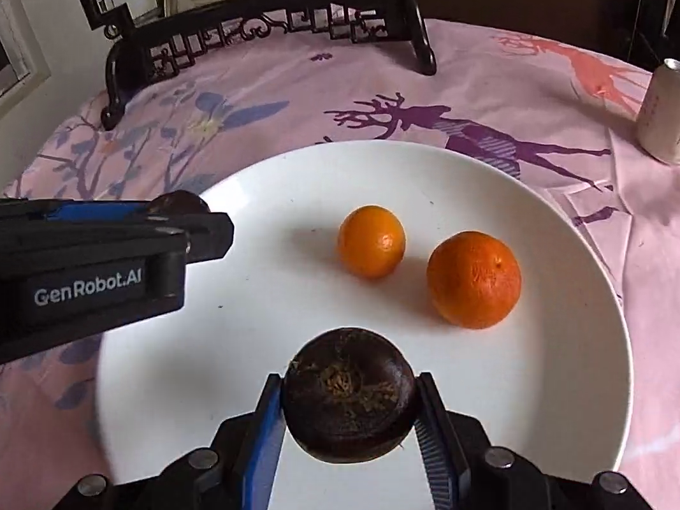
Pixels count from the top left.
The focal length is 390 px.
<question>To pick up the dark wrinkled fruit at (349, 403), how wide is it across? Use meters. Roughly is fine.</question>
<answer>0.04 meters</answer>
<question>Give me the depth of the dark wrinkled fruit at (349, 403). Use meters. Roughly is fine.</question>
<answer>0.10 meters</answer>
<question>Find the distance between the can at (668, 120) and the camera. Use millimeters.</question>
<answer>233 millimeters</answer>
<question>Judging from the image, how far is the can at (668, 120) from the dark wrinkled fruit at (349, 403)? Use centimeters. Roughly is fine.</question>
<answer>35 centimeters</answer>
